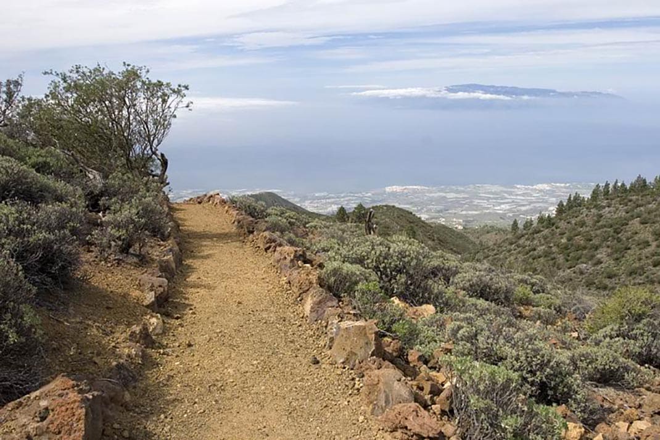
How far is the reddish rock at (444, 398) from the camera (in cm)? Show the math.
Endpoints: (447, 385), (447, 412)
Actual size ≈ 24.1 cm
Apparent size = 412 - 385 = 27 px
Focal length ≈ 510 px
Depth = focal length · actual size / apparent size = 510 · 24.1 / 27 = 455.2 cm
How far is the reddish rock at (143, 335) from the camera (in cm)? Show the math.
Endpoints: (136, 324), (149, 348)
Actual size ≈ 29.5 cm
Apparent size = √((149 - 136)² + (348 - 324)²) = 27 px
Depth = focal length · actual size / apparent size = 510 · 29.5 / 27 = 557.2 cm
